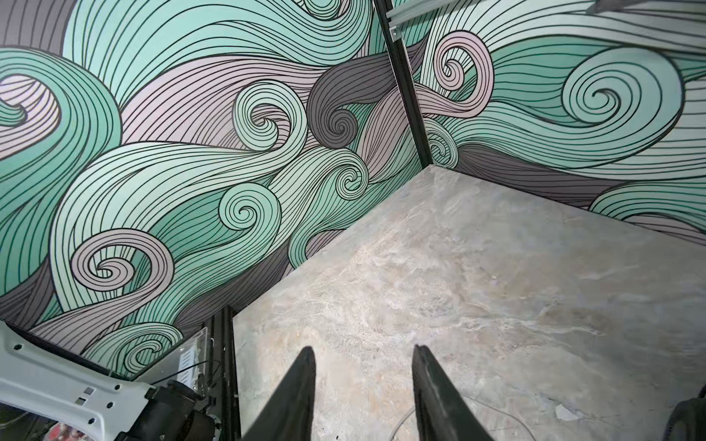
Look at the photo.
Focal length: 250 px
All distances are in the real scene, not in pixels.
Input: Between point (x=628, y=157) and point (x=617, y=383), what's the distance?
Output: about 12.4 inches
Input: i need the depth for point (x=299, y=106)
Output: about 24.3 inches
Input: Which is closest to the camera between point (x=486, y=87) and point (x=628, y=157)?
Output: point (x=628, y=157)
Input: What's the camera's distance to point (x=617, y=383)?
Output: about 11.4 inches
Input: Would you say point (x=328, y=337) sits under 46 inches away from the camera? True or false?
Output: true
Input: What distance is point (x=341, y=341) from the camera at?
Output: about 18.7 inches
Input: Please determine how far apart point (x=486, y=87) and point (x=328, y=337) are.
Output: about 23.1 inches
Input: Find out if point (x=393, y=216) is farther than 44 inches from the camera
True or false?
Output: false
